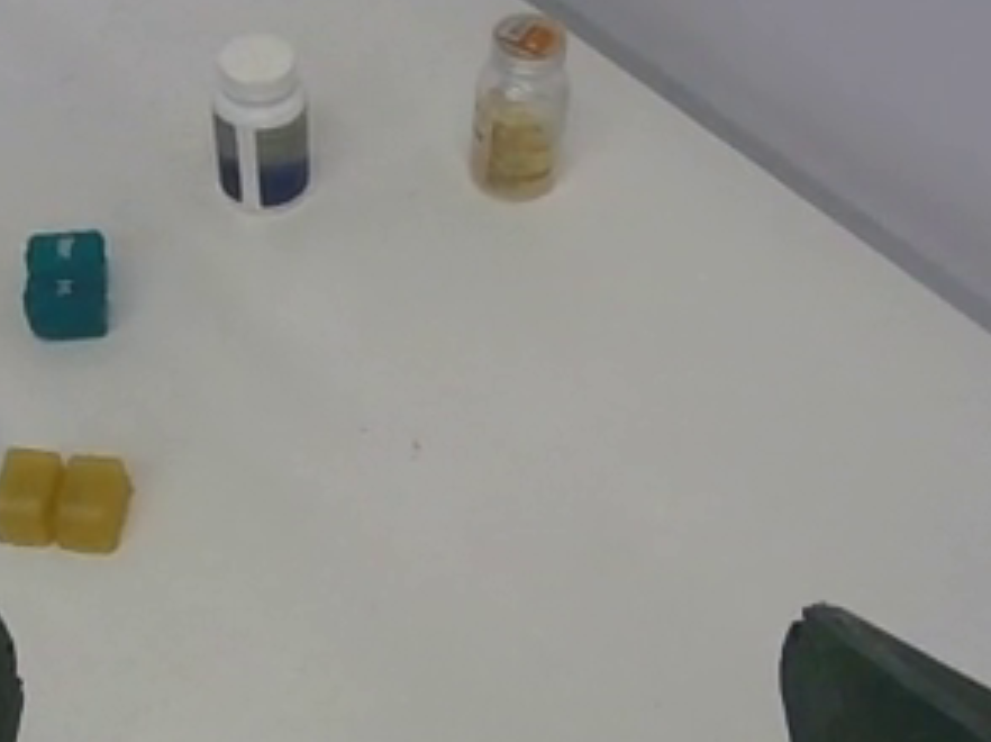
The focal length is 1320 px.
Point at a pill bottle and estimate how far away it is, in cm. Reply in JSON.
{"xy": [264, 160], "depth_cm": 70.6}
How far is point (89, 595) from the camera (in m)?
0.589
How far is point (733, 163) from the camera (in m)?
0.775
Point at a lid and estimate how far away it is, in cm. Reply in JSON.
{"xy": [257, 69], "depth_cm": 67.6}
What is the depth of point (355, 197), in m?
0.743
